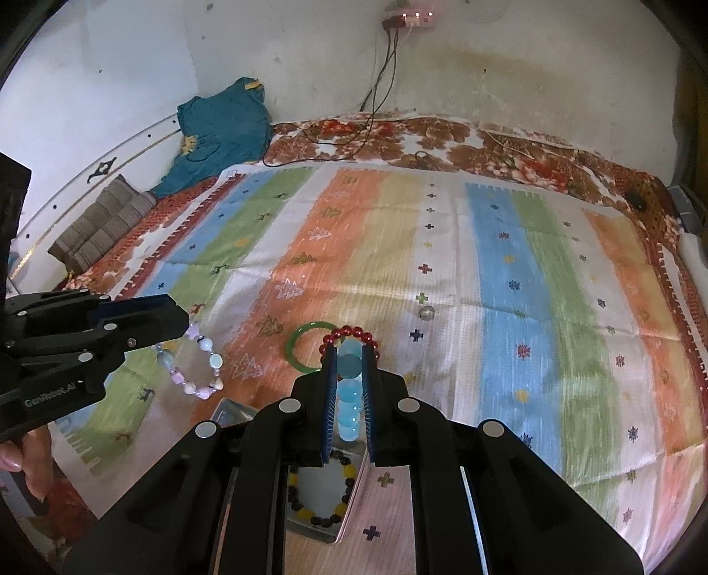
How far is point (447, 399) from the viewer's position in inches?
10.33

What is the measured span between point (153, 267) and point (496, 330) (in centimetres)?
64.1

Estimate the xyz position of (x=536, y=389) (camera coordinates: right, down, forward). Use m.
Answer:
(0.215, 0.118, 0.252)

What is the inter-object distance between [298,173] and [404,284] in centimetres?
47.4

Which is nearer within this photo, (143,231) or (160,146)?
(143,231)

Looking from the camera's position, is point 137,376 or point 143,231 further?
point 143,231

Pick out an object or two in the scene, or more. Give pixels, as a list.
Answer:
- light blue bead bracelet (348,398)
- pastel bead bracelet (195,367)

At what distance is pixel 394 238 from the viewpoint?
45.4cm

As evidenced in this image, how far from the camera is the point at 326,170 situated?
2.159ft

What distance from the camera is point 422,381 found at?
28.2 centimetres

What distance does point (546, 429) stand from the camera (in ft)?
0.712

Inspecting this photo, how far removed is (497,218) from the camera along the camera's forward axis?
481mm

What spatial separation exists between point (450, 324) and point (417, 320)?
0.043 metres

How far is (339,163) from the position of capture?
68.4cm

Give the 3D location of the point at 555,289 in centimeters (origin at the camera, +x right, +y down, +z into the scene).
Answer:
(32.2, 0.0, 34.8)

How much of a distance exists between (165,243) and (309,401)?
642 millimetres

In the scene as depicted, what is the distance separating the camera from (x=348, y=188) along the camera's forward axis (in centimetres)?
58.5

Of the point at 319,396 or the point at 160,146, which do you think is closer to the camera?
the point at 319,396
